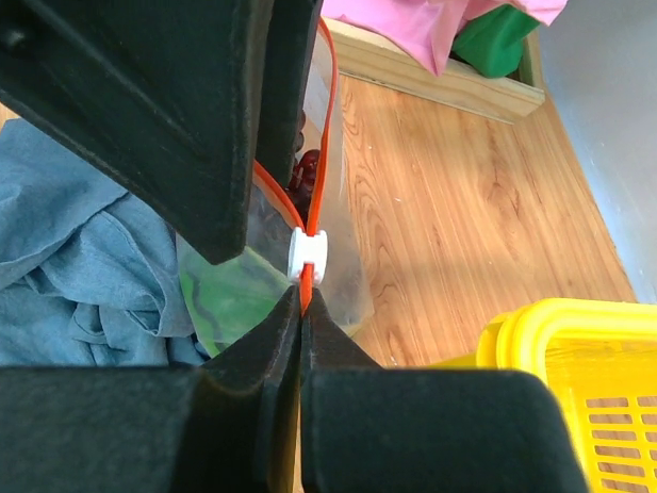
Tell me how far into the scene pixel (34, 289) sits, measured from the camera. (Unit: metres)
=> 0.253 metres.
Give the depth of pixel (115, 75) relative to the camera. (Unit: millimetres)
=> 88 millimetres.
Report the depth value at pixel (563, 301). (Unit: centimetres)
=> 15.8 centimetres.
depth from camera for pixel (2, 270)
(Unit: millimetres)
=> 220 millimetres.
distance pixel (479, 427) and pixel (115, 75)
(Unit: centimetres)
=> 9.5 centimetres.
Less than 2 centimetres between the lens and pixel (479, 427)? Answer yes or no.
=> No.
